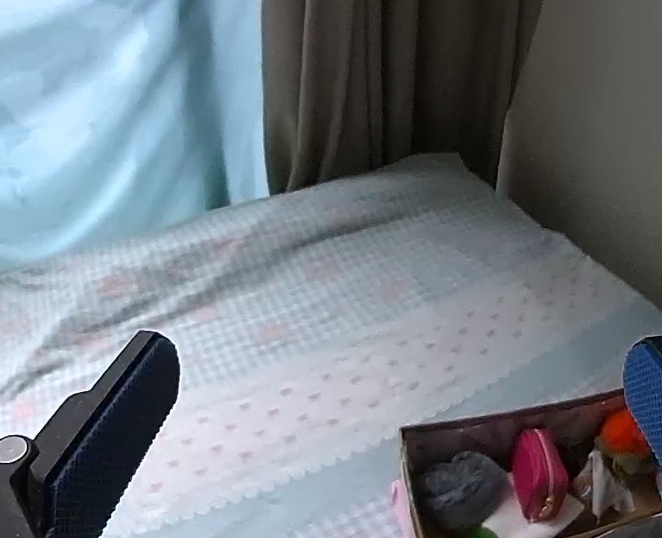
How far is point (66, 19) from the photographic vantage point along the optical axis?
2.653 feet

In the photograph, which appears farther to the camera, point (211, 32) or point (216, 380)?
point (211, 32)

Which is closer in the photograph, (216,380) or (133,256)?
(216,380)

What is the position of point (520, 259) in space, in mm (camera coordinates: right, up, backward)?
(330, 12, -885)

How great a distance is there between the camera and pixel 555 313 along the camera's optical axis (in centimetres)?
77.4

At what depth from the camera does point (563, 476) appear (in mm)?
486

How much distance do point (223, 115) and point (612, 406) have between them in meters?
0.909

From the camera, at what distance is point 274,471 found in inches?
24.03

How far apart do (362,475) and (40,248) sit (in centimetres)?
82.4

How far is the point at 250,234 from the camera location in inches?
34.35

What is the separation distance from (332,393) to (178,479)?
9.02 inches

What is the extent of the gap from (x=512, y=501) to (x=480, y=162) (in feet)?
2.758

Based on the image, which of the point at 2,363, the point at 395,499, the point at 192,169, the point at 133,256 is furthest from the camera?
the point at 192,169

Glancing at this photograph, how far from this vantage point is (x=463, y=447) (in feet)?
1.825

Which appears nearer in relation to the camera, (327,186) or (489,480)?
(489,480)

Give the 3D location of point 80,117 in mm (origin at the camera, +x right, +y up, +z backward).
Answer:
(-499, 275, -927)

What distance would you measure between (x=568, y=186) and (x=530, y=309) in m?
0.365

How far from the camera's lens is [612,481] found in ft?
1.700

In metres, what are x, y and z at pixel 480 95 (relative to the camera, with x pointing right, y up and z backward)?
(0.327, 0.381, -1.091)

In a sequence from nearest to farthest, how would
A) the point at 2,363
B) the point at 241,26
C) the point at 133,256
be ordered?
the point at 2,363
the point at 133,256
the point at 241,26

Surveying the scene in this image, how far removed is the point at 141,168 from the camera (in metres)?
1.048

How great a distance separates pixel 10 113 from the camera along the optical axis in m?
0.849

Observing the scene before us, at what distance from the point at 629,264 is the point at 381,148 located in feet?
1.848
